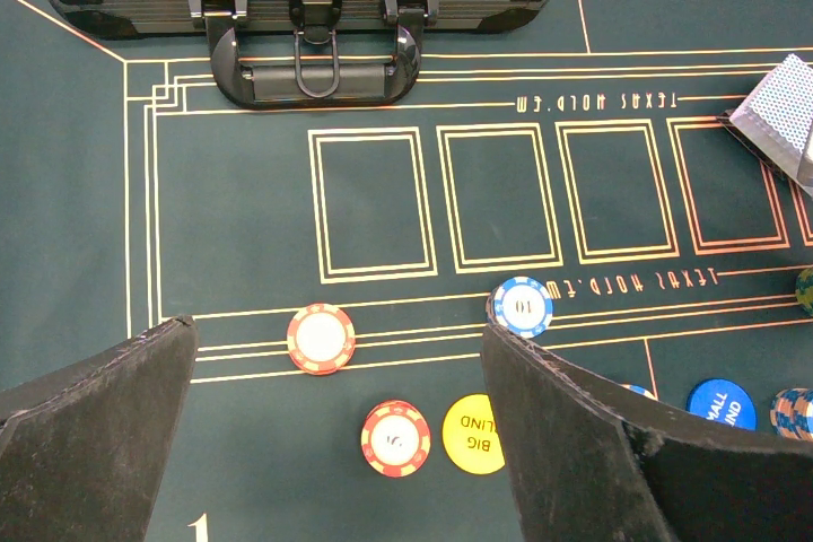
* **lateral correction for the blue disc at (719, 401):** Right by 256 millimeters
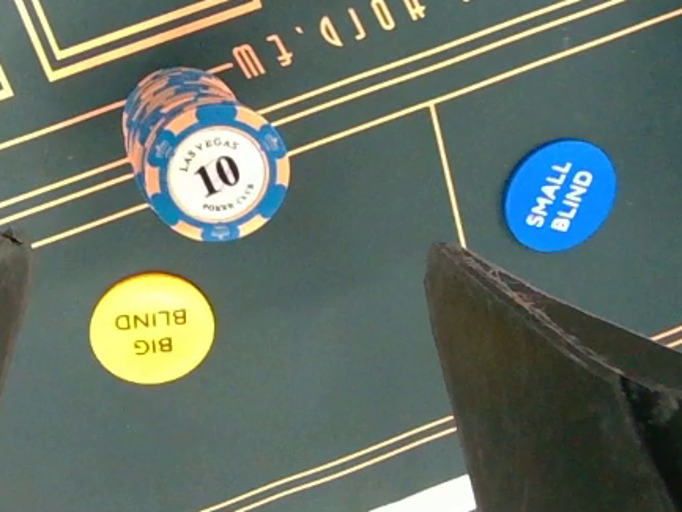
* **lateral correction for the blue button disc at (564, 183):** Right by 134 millimeters
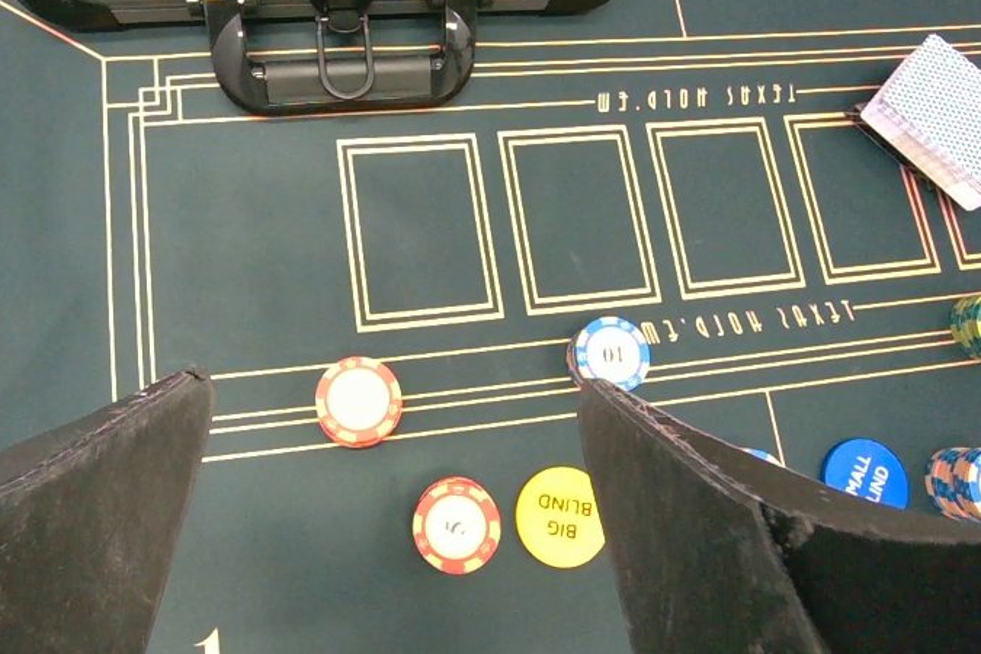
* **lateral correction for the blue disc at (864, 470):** Right by 250 millimeters
